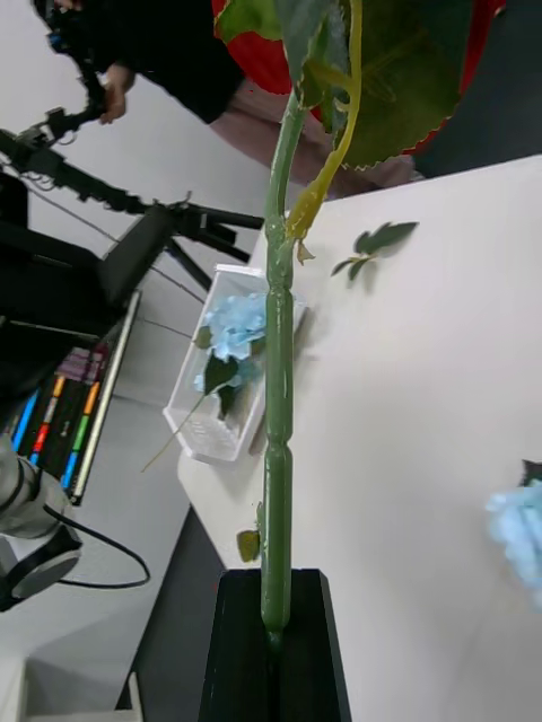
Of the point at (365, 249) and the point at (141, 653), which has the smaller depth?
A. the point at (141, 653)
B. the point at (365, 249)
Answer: B
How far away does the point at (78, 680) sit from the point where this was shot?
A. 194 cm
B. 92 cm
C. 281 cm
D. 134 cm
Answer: C
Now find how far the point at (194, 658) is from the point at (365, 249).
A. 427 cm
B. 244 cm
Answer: B
